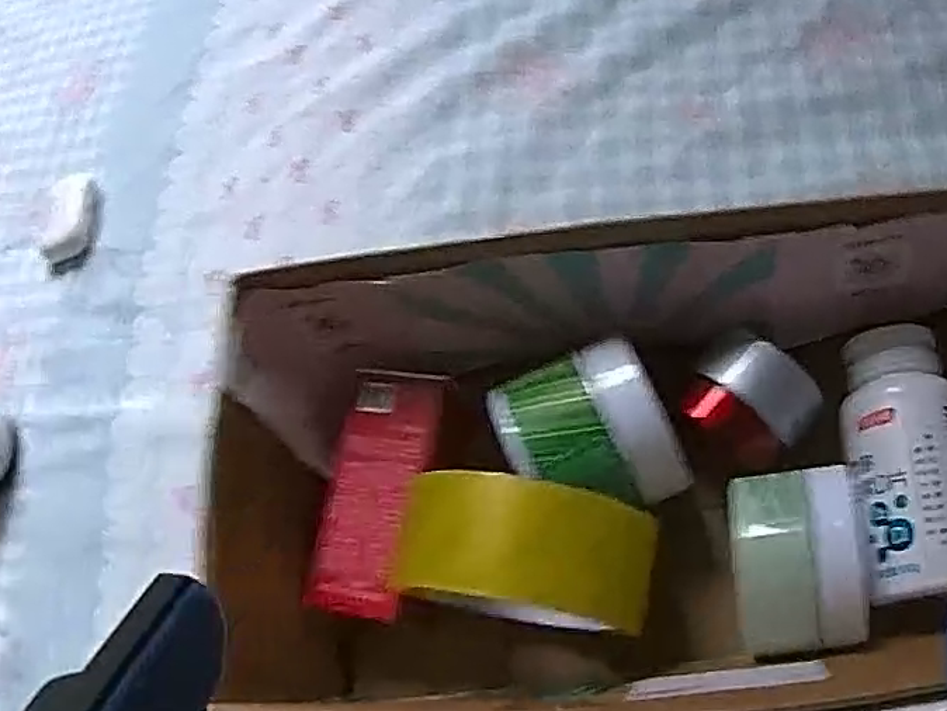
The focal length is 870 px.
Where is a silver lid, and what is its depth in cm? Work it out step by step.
Pixel: (758, 391)
Edges: (718, 342), (811, 420)
Size in the image = √((811 − 718)² + (420 − 342)²) = 121 px
Physical size ≈ 4.6 cm
Depth = focal length × physical size / size in the image = 870 × 4.6 / 121 = 33.1 cm
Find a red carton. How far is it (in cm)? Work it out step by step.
Pixel: (375, 493)
Edges: (346, 617), (403, 377)
Size in the image = √((403 − 346)² + (617 − 377)²) = 247 px
Physical size ≈ 9.9 cm
Depth = focal length × physical size / size in the image = 870 × 9.9 / 247 = 34.9 cm
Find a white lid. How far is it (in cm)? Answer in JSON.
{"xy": [639, 418], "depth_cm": 30.5}
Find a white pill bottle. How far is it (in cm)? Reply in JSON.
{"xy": [909, 479], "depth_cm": 28.8}
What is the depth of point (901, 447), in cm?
29.4
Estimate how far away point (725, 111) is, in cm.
42.1
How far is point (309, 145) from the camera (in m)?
0.454
